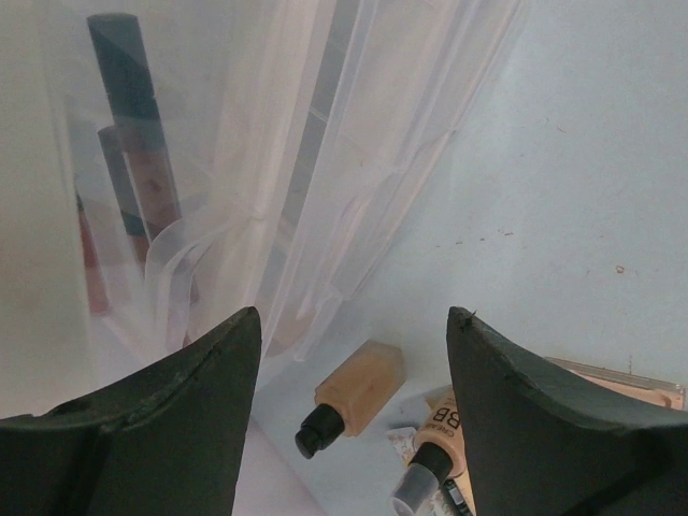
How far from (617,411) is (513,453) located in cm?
2.5

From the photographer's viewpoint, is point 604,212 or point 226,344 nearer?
point 226,344

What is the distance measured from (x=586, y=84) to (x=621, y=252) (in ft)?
0.27

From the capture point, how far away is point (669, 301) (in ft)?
0.70

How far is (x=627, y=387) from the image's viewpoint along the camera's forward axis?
23.9cm

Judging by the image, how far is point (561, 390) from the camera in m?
0.08

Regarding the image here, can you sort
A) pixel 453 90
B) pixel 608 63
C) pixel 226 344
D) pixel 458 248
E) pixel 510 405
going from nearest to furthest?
pixel 510 405
pixel 226 344
pixel 608 63
pixel 453 90
pixel 458 248

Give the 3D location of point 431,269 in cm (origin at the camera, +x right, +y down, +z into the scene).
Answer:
(5.6, 0.7, 29.4)

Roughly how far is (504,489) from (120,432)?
7.1 centimetres

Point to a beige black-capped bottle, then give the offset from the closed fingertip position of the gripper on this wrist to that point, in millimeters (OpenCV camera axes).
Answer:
[356,392], offset (5, 73, 162)

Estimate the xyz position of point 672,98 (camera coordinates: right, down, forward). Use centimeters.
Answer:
(13.3, -6.5, 18.1)

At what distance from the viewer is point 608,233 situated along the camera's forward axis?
0.22 m

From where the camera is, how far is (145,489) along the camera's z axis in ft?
0.23

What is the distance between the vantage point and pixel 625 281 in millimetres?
222

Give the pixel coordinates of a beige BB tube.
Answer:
[439, 435]

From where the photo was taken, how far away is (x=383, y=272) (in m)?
0.32

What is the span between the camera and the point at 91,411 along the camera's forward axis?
72 millimetres

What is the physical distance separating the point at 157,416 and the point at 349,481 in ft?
1.51

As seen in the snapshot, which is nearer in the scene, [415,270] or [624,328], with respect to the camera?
[624,328]
